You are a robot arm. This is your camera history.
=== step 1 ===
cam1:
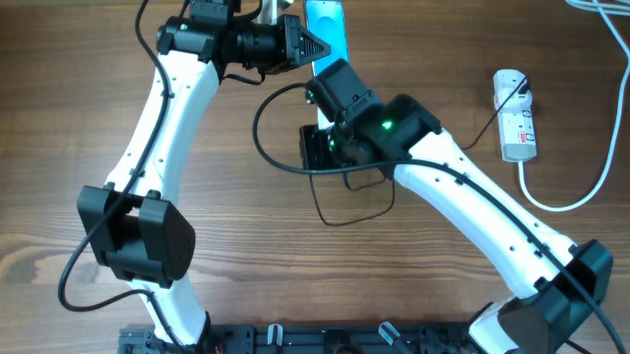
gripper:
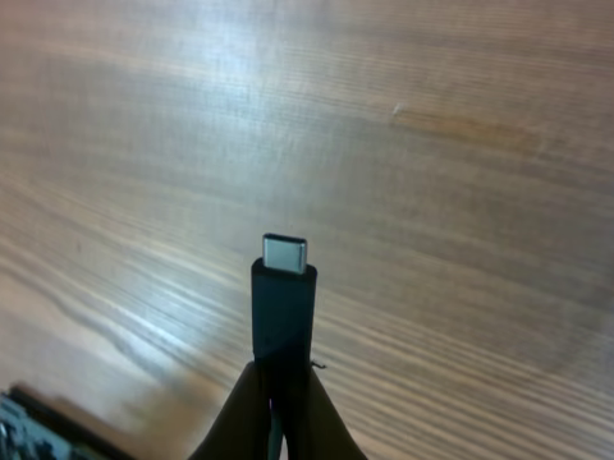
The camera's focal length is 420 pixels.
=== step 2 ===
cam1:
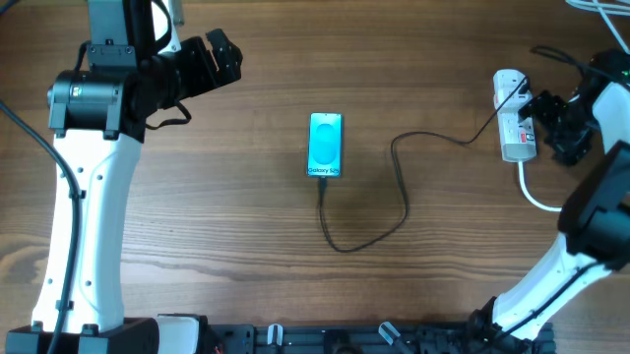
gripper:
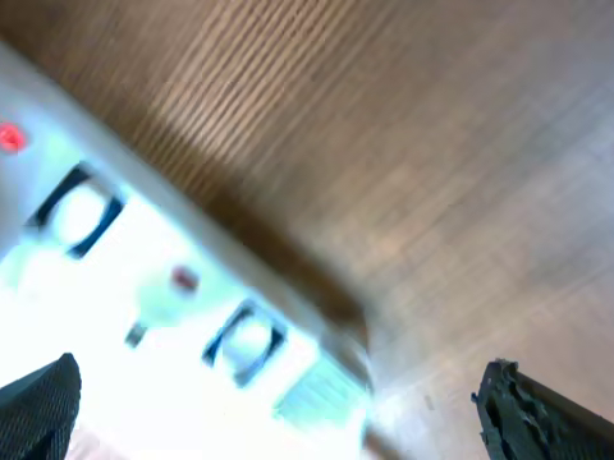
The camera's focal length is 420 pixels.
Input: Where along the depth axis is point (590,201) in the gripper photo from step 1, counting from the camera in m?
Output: 0.249
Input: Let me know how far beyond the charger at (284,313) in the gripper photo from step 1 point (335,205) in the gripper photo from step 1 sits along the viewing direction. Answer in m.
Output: 0.216
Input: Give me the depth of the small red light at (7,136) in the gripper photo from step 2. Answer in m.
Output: 0.094
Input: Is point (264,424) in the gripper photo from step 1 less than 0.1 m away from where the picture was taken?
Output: Yep.
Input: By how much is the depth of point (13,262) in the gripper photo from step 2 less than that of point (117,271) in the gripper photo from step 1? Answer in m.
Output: 0.275
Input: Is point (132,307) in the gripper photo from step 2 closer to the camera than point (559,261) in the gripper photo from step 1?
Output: Yep.
